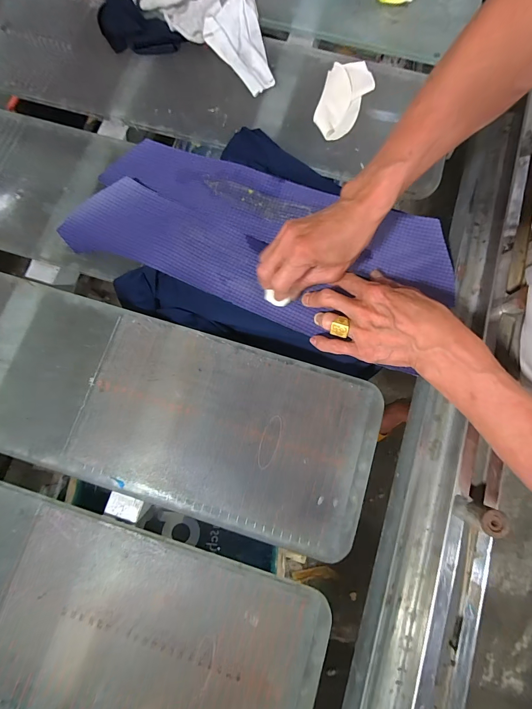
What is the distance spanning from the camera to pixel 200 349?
371 millimetres

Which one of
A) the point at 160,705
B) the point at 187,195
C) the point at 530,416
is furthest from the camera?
the point at 187,195

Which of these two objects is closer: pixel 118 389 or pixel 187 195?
pixel 118 389

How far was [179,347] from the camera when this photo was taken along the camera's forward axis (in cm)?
37.2

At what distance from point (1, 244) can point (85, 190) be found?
0.124 metres

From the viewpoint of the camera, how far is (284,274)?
12.52 inches

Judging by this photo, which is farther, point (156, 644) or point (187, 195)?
point (187, 195)

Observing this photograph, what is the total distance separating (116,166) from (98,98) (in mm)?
123

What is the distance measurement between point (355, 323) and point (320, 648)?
1.053 feet

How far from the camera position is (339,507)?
33.5 centimetres

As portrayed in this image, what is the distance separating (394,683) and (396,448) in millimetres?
845

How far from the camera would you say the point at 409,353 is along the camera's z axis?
30.0 cm

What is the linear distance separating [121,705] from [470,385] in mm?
432

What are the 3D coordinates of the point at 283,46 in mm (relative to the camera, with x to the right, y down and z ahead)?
(24, -442, 454)

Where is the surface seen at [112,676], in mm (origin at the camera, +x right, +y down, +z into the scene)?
(-145, 305, 299)

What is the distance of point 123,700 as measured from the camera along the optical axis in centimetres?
29.5

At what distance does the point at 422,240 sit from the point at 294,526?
1.187 feet

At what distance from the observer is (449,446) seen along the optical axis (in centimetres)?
34.2

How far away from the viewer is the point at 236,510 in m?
0.335

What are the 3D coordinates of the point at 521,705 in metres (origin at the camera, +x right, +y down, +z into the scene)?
(0.751, 1.034, 0.933)

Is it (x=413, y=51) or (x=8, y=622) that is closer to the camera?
(x=8, y=622)

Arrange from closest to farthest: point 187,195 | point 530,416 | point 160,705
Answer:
point 530,416, point 160,705, point 187,195

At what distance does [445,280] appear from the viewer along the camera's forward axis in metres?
0.382
